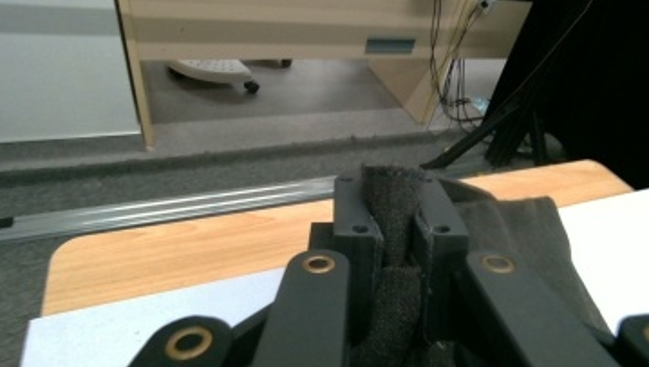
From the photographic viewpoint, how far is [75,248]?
0.390m

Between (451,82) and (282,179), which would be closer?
(282,179)

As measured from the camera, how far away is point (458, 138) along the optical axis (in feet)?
5.800

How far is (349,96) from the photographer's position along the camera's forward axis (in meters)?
1.900

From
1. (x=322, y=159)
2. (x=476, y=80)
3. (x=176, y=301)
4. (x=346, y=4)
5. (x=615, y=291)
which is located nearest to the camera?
(x=176, y=301)

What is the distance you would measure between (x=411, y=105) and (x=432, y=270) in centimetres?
185.4

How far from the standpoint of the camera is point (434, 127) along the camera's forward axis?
180.4 centimetres

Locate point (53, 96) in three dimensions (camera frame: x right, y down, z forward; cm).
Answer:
(-79.0, -25.4, 117.0)

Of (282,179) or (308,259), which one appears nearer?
(308,259)

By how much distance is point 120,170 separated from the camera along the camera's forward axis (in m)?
1.309

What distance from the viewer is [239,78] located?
172.7 cm

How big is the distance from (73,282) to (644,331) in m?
0.416

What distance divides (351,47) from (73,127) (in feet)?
3.160

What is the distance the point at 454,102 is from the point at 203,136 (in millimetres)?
1128

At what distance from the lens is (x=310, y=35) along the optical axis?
135.7cm

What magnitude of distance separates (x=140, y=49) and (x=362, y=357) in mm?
1331

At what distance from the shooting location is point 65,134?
1.262 metres

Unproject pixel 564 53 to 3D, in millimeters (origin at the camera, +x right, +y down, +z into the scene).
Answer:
(812, -440, 1276)

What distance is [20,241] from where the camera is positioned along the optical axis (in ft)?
3.479

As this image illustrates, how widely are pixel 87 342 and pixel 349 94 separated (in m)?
1.735

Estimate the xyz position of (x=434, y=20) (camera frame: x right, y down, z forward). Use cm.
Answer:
(42.0, -61.8, 146.1)

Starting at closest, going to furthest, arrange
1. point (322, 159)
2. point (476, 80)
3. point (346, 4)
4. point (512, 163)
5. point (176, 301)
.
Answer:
point (176, 301) → point (346, 4) → point (322, 159) → point (512, 163) → point (476, 80)

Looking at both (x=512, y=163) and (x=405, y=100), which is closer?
(x=512, y=163)
